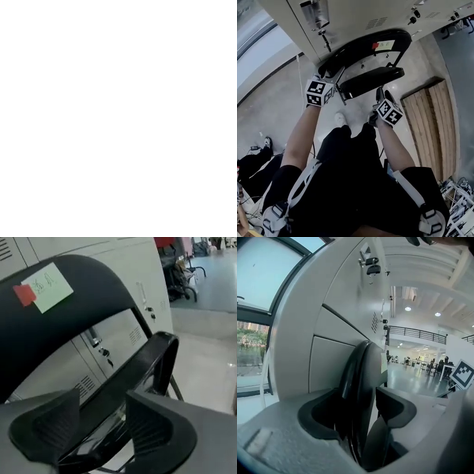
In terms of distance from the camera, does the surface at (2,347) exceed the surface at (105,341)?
Nope

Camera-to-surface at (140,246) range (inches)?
15 inches

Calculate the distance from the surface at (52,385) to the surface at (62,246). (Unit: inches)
15 inches

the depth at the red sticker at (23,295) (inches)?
6 inches

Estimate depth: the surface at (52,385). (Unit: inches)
12 inches

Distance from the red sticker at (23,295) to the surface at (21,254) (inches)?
4 inches

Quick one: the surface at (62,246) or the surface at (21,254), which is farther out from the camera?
The surface at (62,246)

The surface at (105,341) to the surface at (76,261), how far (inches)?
10 inches

